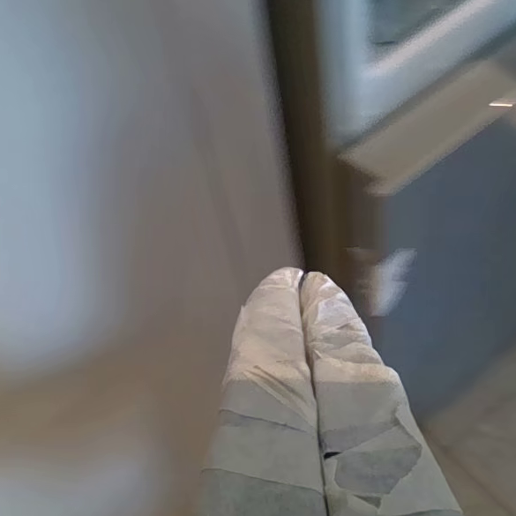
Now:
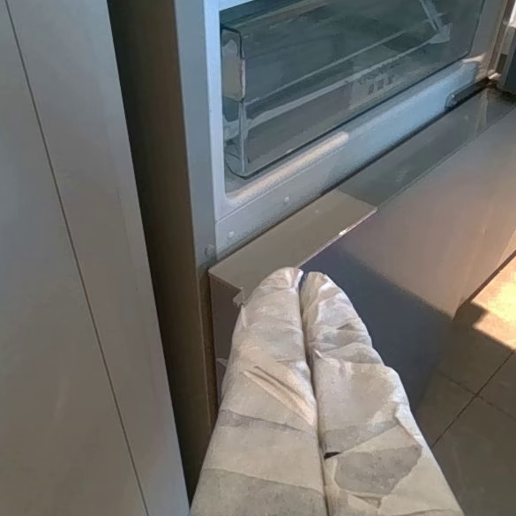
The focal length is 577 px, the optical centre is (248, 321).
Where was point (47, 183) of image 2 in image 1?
[169, 72]
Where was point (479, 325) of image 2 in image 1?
out of view
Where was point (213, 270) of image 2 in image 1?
[348, 155]
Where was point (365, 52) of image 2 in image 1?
out of view
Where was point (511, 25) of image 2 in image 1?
out of view
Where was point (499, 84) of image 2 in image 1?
out of view
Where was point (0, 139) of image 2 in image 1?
[117, 26]
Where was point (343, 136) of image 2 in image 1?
out of view
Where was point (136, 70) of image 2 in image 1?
out of view
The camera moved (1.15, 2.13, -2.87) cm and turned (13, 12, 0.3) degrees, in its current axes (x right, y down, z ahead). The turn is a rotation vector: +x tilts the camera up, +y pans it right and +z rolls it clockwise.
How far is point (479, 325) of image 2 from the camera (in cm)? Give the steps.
Match in image 1: out of view, so can't triangulate
Depth by eye ~ 157.2 cm
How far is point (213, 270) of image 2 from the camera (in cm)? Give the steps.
Match in image 1: (348, 155)
Lens distortion: small
Without the rotation = (348, 155) rotated by (-13, -12, -0.3) degrees = (224, 292)
Disparity in y = 292 - 270 = 22 px
Pixels from centre = 292 - 321 = -29 px
Depth = (focal length * move down - pixels from centre * move ahead) / disparity = (577 * 2.13 - (-29) * (-2.87)) / 22 = (1229.01 - 83.23) / 22 = 1145.78 / 22 = 52.1 cm
